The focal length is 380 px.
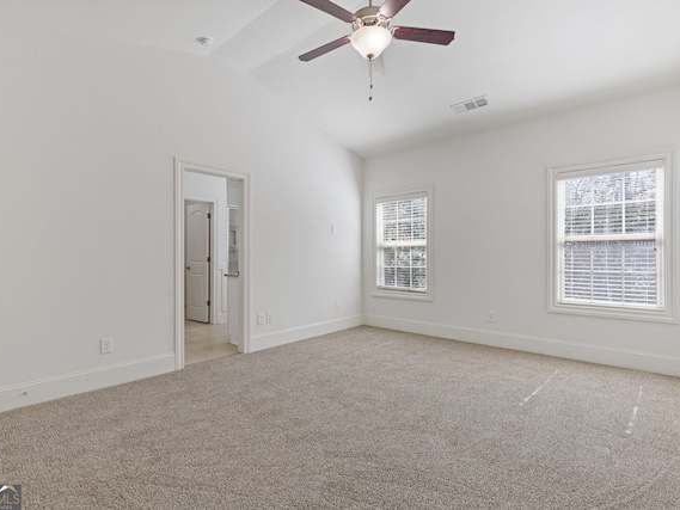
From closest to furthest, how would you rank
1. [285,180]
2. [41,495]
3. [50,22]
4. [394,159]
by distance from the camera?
[41,495]
[50,22]
[285,180]
[394,159]

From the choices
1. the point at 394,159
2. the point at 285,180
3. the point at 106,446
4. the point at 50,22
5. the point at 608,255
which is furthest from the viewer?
the point at 394,159

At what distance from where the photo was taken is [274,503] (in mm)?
1783

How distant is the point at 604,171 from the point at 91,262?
510 cm

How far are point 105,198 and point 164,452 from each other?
2.27 meters

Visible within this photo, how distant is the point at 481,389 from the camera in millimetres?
3330

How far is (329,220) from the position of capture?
558 cm

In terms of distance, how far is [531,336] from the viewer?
4.56 metres

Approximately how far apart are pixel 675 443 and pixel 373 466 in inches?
76.3

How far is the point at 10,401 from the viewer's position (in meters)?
2.81

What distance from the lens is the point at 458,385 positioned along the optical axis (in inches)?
136

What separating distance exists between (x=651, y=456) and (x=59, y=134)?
475 cm

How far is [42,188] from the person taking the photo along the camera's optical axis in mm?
2979

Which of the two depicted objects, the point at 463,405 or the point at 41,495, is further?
the point at 463,405

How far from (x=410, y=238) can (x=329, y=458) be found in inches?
156

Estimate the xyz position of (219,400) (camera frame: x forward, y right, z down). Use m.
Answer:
(3.03, -0.97, 1.17)

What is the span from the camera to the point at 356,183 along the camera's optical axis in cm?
609

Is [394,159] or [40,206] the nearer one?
[40,206]

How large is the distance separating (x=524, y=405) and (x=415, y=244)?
9.78 ft

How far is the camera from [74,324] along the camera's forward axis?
3.15 meters

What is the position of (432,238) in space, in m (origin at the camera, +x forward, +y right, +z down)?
(5.39, 1.29, -0.24)

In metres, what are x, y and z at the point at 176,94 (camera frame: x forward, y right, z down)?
(3.80, -1.66, -1.63)

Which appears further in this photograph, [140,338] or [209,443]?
[140,338]
